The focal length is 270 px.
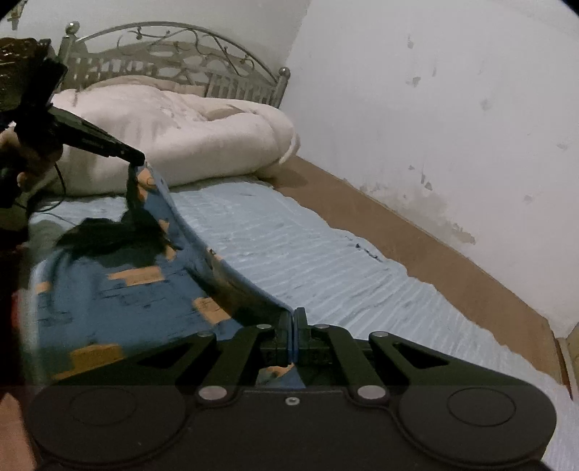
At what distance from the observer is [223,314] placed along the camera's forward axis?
294 mm

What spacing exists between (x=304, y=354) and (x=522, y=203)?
133.9 centimetres

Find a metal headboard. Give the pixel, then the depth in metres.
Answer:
[174,62], 1.144 metres

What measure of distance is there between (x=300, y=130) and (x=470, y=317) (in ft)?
5.02

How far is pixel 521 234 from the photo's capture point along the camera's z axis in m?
0.92

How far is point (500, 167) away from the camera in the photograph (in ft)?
3.09

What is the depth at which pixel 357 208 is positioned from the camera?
1.10m

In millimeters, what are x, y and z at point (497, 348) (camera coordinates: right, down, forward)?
(406, 199, 397)

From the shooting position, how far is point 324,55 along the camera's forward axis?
4.780 ft

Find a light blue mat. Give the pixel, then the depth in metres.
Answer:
(290, 246), 0.524 metres

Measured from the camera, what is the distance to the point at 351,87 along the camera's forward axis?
4.539 feet

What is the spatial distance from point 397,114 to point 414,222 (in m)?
0.59

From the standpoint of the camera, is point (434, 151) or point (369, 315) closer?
point (369, 315)

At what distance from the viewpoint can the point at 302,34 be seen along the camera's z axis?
60.13 inches

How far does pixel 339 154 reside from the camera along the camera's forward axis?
1.53 m

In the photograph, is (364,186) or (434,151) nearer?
(434,151)

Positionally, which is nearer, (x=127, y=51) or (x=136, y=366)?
(x=136, y=366)

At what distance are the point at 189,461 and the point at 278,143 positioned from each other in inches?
37.04

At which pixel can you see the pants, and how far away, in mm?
[119, 286], 271 mm

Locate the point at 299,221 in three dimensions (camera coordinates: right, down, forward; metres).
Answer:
(0.015, -0.064, 0.641)
